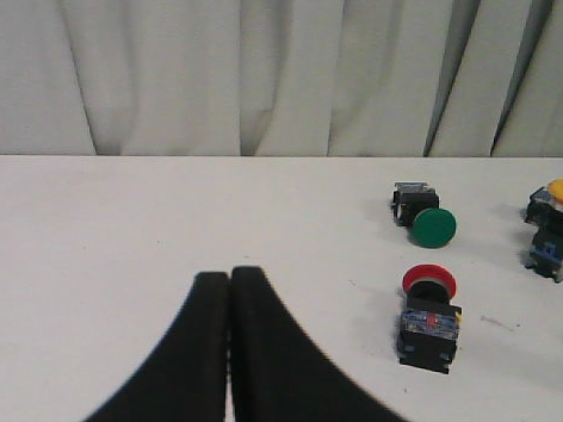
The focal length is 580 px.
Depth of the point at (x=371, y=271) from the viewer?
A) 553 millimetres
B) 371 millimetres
A) 553 millimetres
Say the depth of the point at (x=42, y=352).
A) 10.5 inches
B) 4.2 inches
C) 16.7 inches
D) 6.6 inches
C) 16.7 inches
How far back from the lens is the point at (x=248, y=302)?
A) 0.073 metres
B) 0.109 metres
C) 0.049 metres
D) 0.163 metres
B) 0.109 metres
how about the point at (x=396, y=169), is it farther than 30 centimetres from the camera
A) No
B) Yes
B) Yes
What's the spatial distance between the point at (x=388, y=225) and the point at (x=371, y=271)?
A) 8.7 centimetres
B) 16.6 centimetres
A) 8.7 centimetres
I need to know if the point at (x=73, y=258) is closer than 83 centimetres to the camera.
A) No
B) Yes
B) Yes
